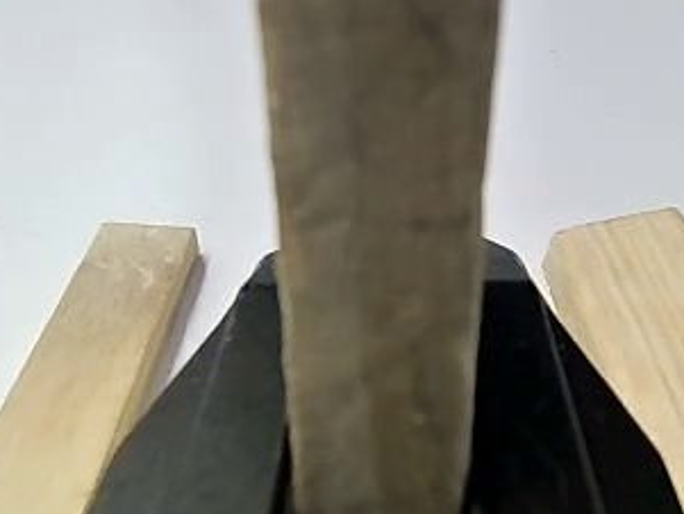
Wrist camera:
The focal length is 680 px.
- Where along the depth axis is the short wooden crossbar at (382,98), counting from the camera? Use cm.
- about 4.4 cm
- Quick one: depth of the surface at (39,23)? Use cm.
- about 30.0 cm
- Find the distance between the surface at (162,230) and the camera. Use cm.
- about 19.4 cm
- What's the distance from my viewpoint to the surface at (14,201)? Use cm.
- about 21.9 cm
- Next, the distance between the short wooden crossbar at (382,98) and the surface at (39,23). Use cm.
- about 30.2 cm
